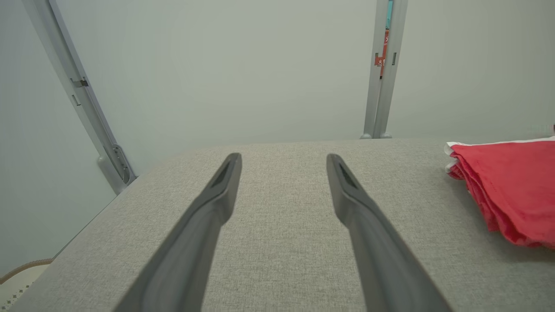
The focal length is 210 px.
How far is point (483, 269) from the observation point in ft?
0.601

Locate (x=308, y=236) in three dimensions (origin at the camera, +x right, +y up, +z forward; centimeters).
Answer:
(3.5, -9.5, 23.5)

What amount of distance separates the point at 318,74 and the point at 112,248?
63.8 cm

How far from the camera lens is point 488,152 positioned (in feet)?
0.811

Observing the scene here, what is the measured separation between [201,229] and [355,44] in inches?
27.12

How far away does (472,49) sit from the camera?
1.930 feet

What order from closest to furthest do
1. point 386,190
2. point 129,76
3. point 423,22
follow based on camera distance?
point 386,190 → point 423,22 → point 129,76

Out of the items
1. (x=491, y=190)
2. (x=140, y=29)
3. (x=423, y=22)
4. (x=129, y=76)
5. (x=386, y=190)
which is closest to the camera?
(x=491, y=190)

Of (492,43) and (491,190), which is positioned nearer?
(491,190)

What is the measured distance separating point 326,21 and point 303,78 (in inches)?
6.56

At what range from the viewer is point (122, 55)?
2.209ft

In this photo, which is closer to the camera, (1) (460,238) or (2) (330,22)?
(1) (460,238)

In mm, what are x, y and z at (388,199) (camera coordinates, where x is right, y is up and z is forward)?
(142, -63, 270)

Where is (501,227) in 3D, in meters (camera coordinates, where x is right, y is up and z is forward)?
(0.212, -0.073, 0.189)

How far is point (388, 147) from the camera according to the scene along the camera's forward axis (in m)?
0.399

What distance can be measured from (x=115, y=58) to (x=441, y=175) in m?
0.926

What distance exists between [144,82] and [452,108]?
40.73 inches

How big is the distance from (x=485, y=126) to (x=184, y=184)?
37.08 inches

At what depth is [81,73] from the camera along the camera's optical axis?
69.6cm

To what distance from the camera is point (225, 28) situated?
61.8 centimetres

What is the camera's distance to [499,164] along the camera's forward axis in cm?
23.0

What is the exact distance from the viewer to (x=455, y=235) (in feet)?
0.708
